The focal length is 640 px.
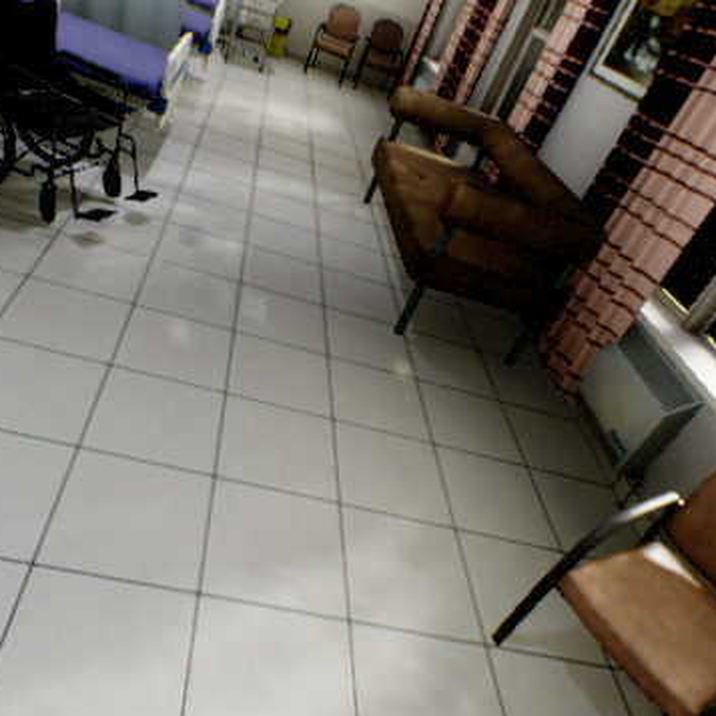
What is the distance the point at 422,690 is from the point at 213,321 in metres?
1.92

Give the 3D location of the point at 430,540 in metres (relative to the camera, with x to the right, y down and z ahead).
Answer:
(0.27, 0.71, 2.55)

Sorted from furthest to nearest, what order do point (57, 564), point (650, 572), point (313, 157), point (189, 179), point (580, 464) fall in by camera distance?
point (313, 157), point (189, 179), point (580, 464), point (650, 572), point (57, 564)

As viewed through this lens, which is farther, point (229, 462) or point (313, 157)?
point (313, 157)

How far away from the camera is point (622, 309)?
3.42 m

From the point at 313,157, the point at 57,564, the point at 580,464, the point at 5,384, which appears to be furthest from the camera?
the point at 313,157

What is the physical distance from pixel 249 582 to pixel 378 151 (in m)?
3.74

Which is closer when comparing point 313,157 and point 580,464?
point 580,464

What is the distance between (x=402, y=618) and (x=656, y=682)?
76 centimetres

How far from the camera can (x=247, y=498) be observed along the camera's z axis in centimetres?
235

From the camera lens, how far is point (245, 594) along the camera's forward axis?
203 centimetres

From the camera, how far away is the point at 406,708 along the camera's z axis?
1.95 m

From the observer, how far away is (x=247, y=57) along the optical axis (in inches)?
328

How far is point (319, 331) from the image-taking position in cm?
348

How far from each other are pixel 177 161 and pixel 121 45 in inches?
33.4

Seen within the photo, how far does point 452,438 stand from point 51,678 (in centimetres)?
203

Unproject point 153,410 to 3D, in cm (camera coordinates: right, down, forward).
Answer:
(-83, 21, 253)

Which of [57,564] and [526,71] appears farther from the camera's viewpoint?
[526,71]

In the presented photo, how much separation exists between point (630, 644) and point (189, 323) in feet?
7.29

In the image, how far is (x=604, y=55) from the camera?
446 cm

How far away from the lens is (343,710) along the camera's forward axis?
1863 millimetres

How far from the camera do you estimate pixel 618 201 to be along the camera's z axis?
12.1 ft

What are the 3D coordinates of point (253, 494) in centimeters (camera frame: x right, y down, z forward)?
(-40, 51, 238)
